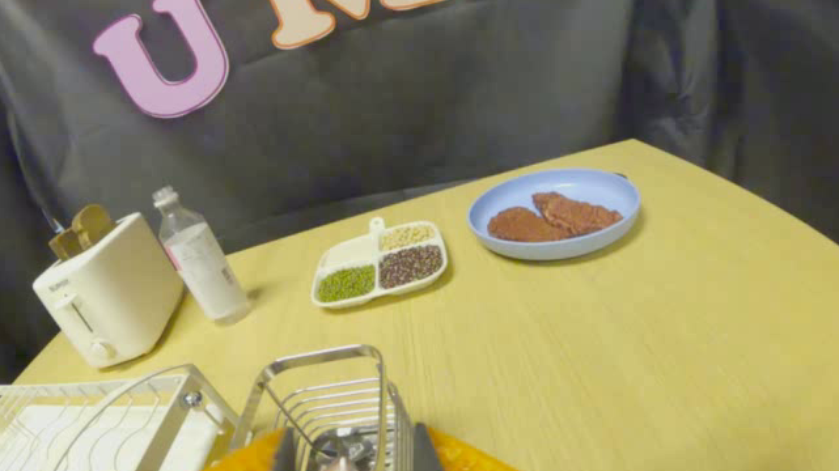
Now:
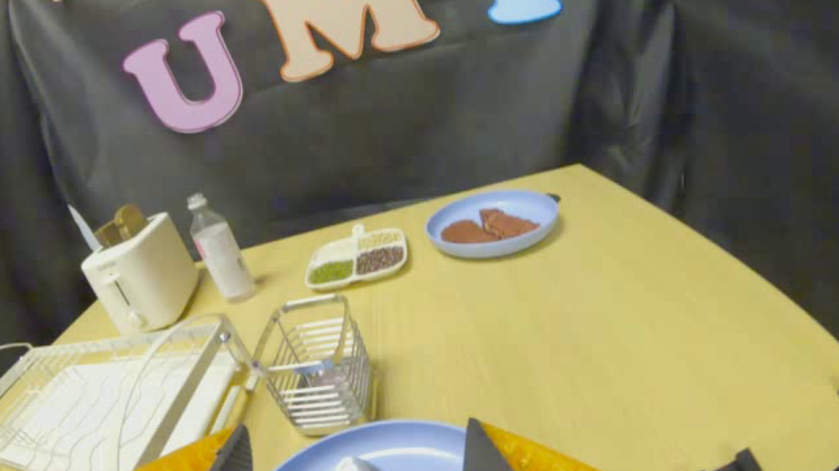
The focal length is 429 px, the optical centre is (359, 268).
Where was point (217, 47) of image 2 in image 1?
[197, 17]
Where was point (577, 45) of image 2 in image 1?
[621, 3]
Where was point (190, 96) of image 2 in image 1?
[168, 75]
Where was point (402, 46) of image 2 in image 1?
[416, 4]
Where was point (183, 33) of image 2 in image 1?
[158, 4]
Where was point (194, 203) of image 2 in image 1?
[161, 200]
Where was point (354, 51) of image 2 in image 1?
[359, 11]
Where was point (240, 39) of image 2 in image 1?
[222, 5]
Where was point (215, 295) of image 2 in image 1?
[199, 314]
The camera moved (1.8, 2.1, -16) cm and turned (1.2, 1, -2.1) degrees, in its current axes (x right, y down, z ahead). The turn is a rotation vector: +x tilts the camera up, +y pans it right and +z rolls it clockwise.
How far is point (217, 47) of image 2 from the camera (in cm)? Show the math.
Same point in image 1: (197, 17)
Lens distortion: too large to triangulate
Depth by eye ≈ 81.3 cm
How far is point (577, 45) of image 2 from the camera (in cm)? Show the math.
Same point in image 1: (621, 3)
Lens distortion: too large to triangulate
Depth by eye ≈ 66.0 cm
